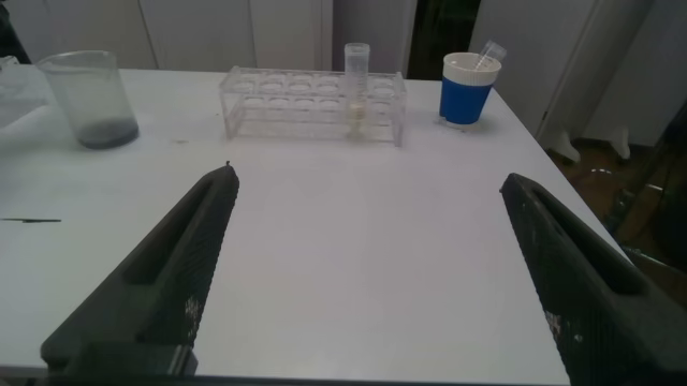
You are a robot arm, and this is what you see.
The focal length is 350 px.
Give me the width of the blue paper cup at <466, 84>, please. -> 0.064 meters.
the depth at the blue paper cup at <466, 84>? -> 0.471 meters.
